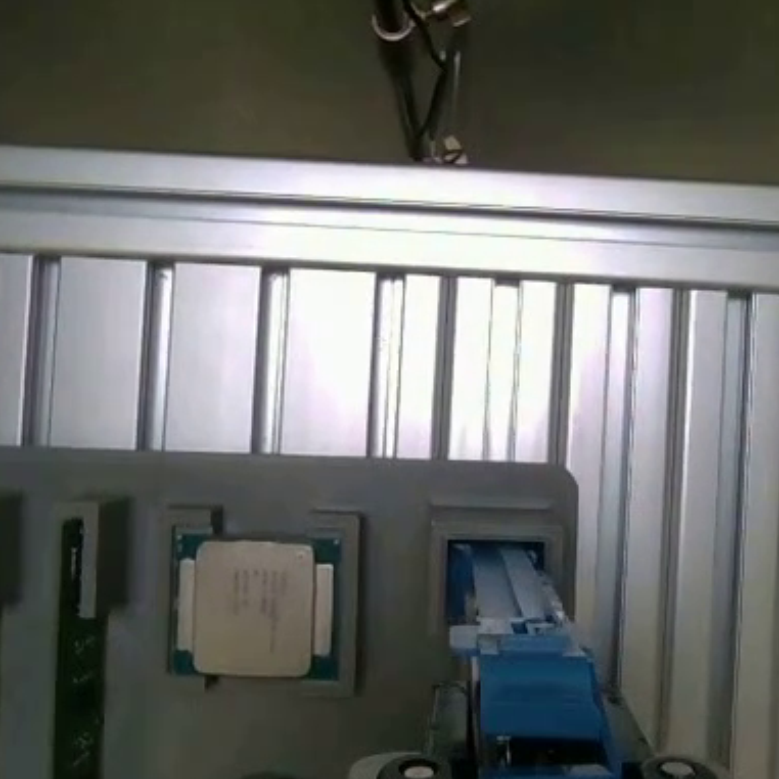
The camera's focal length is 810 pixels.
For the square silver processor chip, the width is 37 mm.
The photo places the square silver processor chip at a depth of 249 mm.
